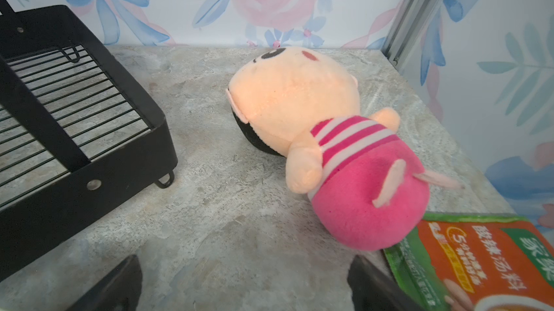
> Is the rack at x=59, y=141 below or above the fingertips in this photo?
In the photo, the rack at x=59, y=141 is above the fingertips.
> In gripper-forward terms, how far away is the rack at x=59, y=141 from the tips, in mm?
Roughly 46 millimetres ahead of the tips.
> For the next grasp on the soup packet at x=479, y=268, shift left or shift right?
Going by the photo, right.
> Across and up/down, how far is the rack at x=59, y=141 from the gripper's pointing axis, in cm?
You'd move 10.5 centimetres left and 3.4 centimetres up.
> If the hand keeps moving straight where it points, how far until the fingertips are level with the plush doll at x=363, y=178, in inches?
Looks like 2.3 inches.
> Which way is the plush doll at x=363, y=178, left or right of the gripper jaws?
From what I can see, right.
